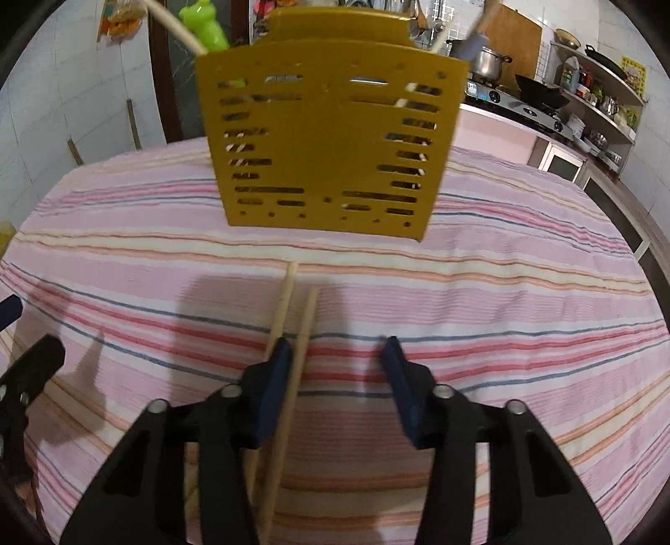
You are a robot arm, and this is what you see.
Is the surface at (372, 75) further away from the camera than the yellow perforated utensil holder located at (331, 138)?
no
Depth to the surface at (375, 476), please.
88 mm
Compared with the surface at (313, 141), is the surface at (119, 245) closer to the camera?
no
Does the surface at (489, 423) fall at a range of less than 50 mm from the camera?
no
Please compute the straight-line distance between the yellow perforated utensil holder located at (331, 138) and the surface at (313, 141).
11 mm
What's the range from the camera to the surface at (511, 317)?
139 mm
